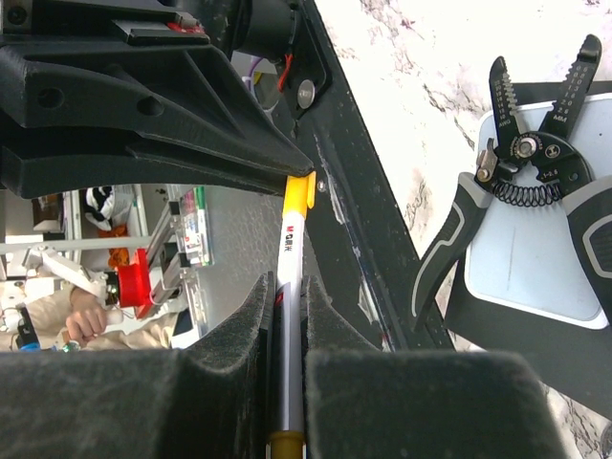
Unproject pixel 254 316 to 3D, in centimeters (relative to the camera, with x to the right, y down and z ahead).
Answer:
(-1.4, 2.2, 9.9)

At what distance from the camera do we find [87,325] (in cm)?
80.5

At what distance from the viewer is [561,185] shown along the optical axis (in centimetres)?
16.7

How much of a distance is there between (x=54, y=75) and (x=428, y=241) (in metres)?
0.253

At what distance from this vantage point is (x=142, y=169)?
0.535 feet

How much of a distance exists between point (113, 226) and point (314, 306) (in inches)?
87.73

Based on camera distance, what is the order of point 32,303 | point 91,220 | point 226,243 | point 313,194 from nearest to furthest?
point 313,194 < point 226,243 < point 32,303 < point 91,220

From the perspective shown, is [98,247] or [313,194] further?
[98,247]

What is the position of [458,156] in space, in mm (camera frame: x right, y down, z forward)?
(107, -54, 267)

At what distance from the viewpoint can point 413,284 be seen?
23.5cm

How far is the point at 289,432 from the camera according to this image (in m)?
0.083

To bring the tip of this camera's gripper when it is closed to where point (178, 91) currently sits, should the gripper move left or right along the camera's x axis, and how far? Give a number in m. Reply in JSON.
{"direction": "left", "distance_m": 0.054}

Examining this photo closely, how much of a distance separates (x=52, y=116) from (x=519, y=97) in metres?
0.222

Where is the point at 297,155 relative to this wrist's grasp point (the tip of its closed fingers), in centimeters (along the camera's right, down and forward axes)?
(0.0, -5.8, 3.9)

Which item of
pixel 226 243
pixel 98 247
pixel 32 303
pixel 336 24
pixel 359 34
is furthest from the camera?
pixel 98 247

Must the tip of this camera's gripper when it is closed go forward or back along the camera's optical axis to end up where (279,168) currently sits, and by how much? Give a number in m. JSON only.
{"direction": "forward", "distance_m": 0.031}

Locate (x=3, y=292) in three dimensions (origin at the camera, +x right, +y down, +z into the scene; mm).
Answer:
(-806, 158, 975)

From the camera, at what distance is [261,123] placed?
0.188 meters

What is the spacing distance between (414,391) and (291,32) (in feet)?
1.431

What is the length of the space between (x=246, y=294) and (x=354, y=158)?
0.295m

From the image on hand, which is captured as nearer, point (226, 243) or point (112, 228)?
point (226, 243)

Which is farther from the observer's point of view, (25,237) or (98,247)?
(25,237)

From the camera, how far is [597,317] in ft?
0.538

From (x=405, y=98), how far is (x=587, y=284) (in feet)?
0.641

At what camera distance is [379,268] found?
1.108 ft

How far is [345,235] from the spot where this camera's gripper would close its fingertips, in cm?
22.2

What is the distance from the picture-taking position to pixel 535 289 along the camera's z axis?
185mm
